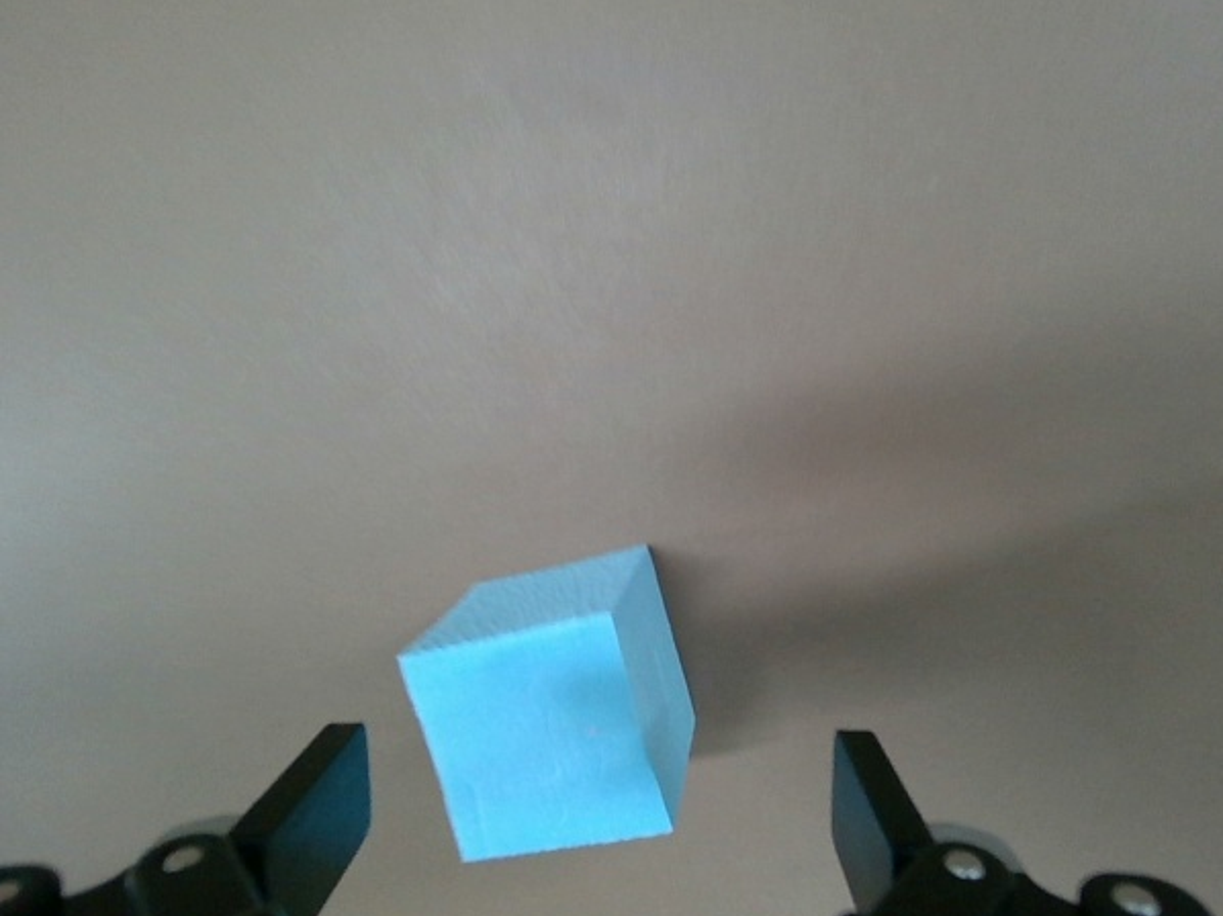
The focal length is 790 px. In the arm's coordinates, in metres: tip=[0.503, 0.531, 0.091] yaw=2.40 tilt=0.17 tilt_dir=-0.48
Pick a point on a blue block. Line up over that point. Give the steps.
Blue block: pixel (547, 683)
Spot straight below the gripper: (635, 679)
Offset right in the picture: about -0.021 m
Offset up in the picture: about 0.000 m
Picture right, in the arm's axes = (cos(yaw), sin(yaw)) = (cos(2.40), sin(2.40)) = (-0.737, 0.675)
Picture up, in the arm's axes = (-sin(yaw), cos(yaw)) = (-0.675, -0.737)
Move = offset right * picture right + offset up * picture up = -0.021 * (-0.737, 0.675) + 0.000 * (-0.675, -0.737) = (0.015, -0.014) m
New position = tip + move = (0.503, 0.531) + (0.015, -0.014) = (0.518, 0.517) m
Length of the move = sqrt(0.015^2 + (-0.014)^2) = 0.021 m
Lined up before the move (within 0.02 m)? 0.021 >= 0.02, so no
